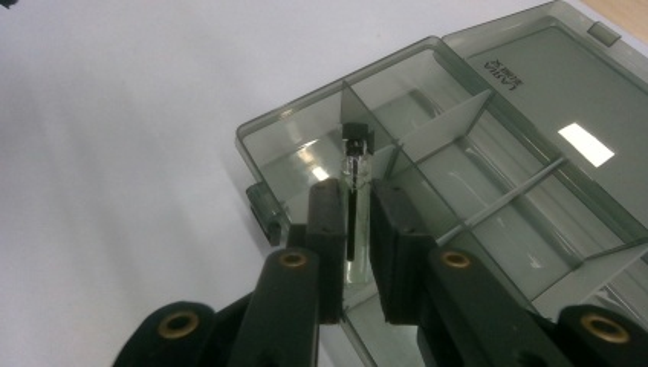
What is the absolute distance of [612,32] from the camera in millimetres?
239

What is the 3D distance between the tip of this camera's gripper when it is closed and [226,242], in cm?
9.7

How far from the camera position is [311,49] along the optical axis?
24.8 cm

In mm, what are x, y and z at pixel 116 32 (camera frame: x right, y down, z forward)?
(-160, -116, 255)

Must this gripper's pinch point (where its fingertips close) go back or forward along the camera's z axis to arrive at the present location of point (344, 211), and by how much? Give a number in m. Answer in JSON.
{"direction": "back", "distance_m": 0.025}

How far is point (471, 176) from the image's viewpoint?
0.652ft

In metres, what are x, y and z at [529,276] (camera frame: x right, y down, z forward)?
(0.109, 0.049, 0.174)

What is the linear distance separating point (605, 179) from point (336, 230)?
8.32 inches

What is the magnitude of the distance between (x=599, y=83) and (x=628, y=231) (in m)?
0.13

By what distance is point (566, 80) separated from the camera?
0.23 meters

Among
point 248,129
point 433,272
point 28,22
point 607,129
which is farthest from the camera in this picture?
point 28,22

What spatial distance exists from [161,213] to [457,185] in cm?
17.3

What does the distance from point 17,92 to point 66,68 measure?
34 millimetres

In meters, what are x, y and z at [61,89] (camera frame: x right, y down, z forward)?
(-0.182, -0.066, 0.230)

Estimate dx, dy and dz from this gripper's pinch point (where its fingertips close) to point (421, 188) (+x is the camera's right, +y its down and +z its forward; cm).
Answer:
(3.9, -0.4, 4.9)

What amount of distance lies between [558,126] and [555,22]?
9.7cm

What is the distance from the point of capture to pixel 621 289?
0.17 m

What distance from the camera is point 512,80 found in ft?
0.74

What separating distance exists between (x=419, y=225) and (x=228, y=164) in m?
0.15

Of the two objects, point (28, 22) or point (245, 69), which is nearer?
point (245, 69)

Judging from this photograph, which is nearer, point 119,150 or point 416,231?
point 416,231

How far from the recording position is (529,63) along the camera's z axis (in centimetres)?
23.3

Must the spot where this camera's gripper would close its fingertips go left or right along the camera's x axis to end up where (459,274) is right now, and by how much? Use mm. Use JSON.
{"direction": "right", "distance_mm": 17}

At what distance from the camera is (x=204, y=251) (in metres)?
0.18

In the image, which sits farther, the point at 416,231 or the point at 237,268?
the point at 237,268

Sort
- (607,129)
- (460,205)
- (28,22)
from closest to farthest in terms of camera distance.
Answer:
(460,205) → (607,129) → (28,22)

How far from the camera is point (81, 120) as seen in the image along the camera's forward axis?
0.22m
